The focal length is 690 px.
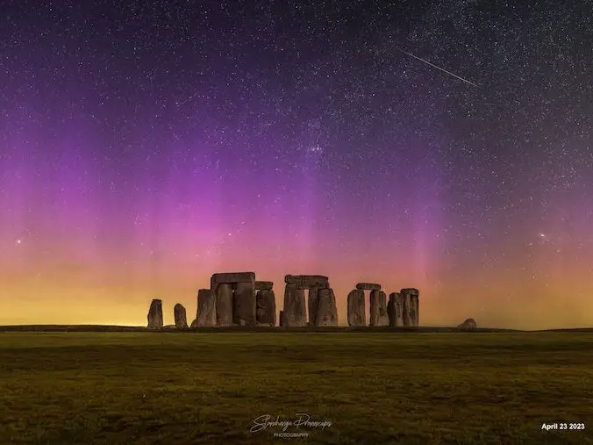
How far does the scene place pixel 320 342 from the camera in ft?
73.0

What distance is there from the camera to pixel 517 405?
10.4m

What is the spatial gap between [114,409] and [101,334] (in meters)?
18.8

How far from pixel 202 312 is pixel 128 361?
24.3 m

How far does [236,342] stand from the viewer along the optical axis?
72.2 feet

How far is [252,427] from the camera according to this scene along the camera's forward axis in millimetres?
8995

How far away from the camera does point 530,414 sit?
9.74 metres

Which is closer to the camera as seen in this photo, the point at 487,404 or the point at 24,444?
the point at 24,444

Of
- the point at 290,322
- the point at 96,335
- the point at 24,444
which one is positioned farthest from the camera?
the point at 290,322

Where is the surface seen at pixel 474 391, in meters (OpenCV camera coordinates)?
(2.99, 2.85, 11.56)

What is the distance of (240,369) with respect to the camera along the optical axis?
14.8 metres

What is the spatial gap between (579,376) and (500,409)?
14.1 feet

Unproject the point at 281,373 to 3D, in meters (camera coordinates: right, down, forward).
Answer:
(-0.32, 3.11, 14.13)

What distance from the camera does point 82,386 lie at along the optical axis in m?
12.2

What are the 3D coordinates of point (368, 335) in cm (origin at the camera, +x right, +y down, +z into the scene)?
(288, 450, 2730)

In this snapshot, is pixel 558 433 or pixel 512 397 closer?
pixel 558 433

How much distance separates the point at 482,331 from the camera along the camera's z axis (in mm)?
34822

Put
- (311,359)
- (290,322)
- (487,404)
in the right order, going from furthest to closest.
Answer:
(290,322), (311,359), (487,404)

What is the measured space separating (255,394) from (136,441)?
3.08 m

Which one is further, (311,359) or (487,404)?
(311,359)

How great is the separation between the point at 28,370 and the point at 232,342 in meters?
8.19

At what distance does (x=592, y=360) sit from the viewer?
17.1 meters

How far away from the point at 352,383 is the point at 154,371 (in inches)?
174
